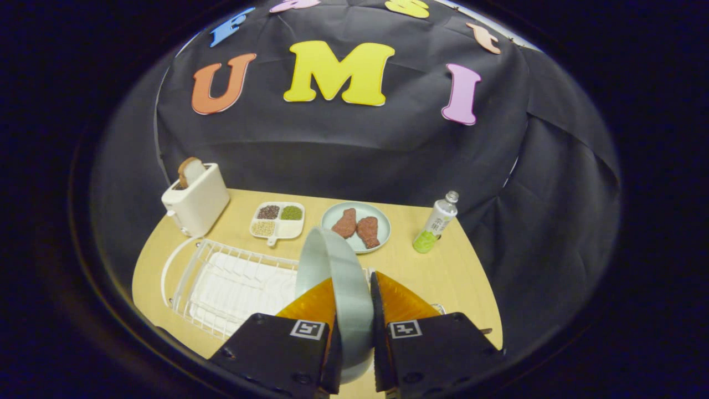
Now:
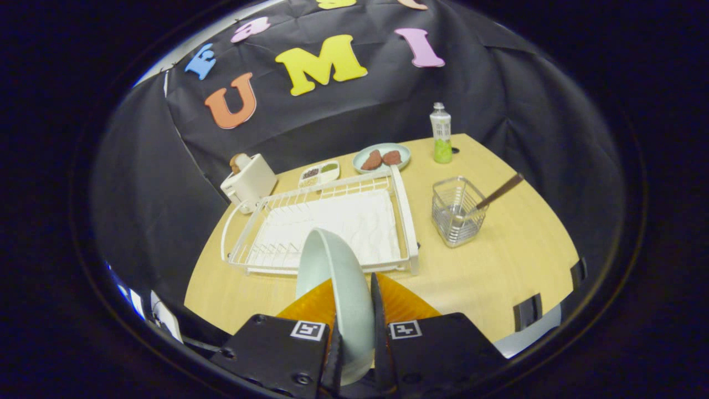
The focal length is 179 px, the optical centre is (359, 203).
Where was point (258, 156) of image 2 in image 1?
[214, 167]
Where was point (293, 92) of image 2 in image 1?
[287, 96]
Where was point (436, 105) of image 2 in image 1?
[449, 194]
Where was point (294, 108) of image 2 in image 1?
[278, 116]
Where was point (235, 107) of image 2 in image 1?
[217, 91]
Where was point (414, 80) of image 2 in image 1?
[429, 132]
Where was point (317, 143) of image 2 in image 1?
[286, 169]
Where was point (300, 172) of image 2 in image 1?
[257, 202]
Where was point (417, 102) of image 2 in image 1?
[417, 158]
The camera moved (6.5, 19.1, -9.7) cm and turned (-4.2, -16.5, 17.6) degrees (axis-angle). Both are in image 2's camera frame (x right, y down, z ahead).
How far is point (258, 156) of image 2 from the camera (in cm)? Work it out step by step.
Match in image 1: (214, 167)
Lens distortion: too large to triangulate
Depth by eye ≈ 60.2 cm
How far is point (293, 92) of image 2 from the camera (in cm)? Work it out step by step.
Match in image 1: (287, 96)
Lens distortion: too large to triangulate
Depth by eye ≈ 59.8 cm
